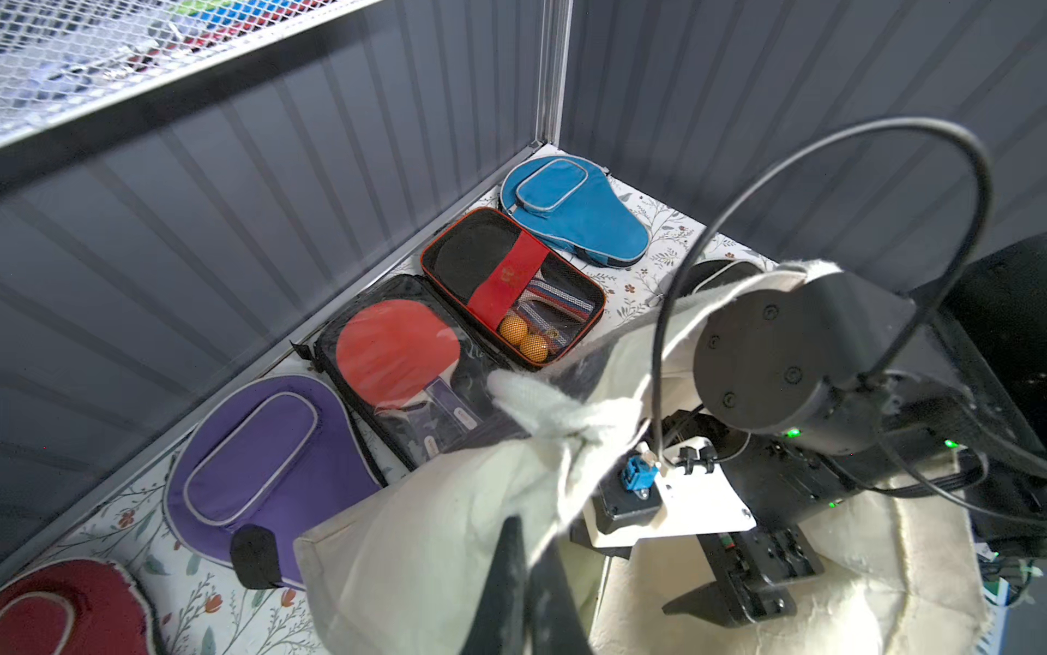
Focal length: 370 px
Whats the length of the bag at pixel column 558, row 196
284 millimetres
